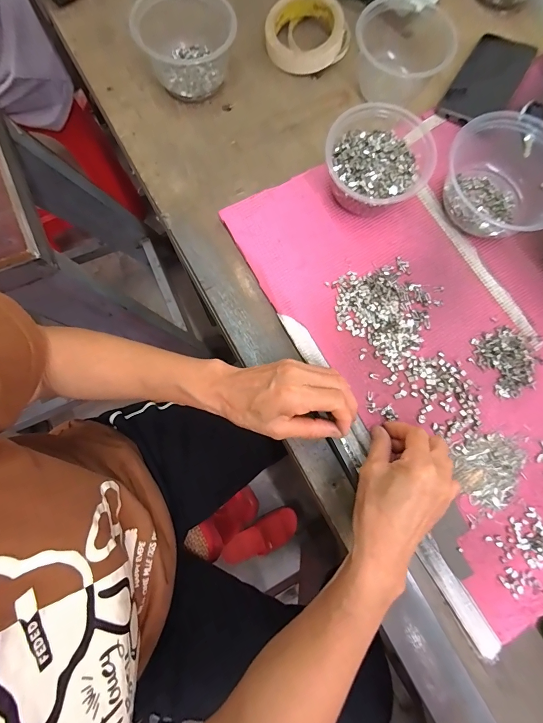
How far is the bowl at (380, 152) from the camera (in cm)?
38.3
